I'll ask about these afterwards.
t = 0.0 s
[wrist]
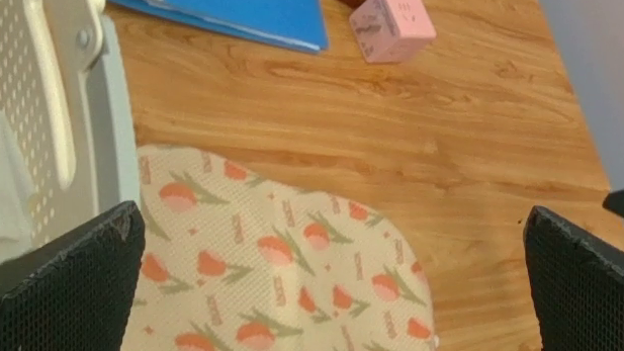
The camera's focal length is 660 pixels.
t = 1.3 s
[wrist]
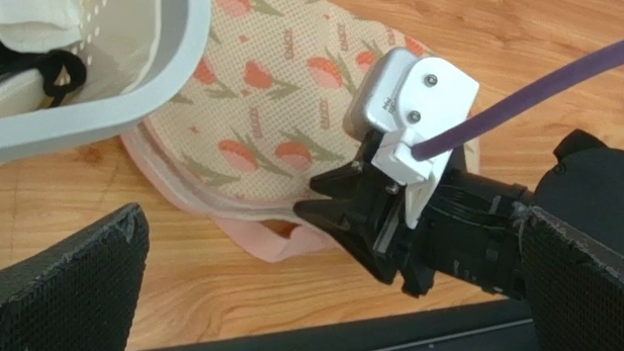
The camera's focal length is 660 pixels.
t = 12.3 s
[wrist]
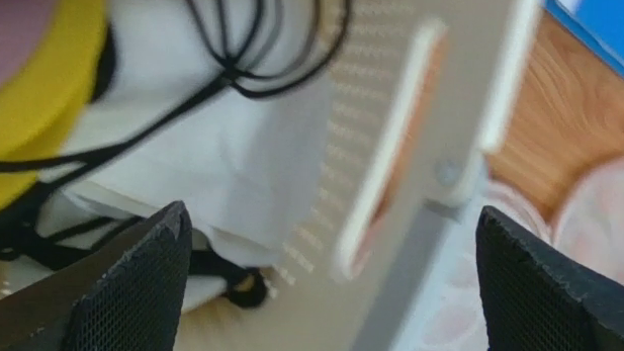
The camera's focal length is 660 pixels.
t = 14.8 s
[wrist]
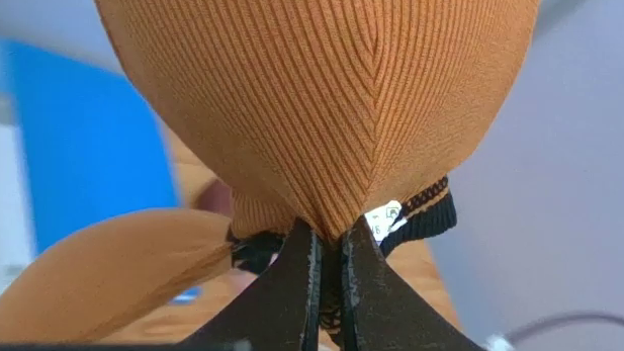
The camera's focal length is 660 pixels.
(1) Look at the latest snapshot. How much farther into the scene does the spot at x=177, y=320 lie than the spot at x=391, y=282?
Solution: The spot at x=177, y=320 is farther by 0.625 m.
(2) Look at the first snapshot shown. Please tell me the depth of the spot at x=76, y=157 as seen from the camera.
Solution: Close to 0.315 m.
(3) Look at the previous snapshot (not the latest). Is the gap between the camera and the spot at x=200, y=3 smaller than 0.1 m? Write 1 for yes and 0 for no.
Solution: 0
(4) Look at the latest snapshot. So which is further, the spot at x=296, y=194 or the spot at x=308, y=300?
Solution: The spot at x=296, y=194, I'd say.
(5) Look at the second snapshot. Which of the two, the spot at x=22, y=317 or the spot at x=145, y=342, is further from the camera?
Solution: The more distant is the spot at x=145, y=342.
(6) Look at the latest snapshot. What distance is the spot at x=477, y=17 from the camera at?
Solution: It's about 0.111 m away.
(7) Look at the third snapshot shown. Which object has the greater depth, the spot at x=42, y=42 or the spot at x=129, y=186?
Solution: It would be the spot at x=129, y=186.
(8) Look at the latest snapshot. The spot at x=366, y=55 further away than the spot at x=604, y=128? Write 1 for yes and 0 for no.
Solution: 0
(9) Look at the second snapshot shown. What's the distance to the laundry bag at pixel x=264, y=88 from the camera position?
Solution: About 0.443 m from the camera.
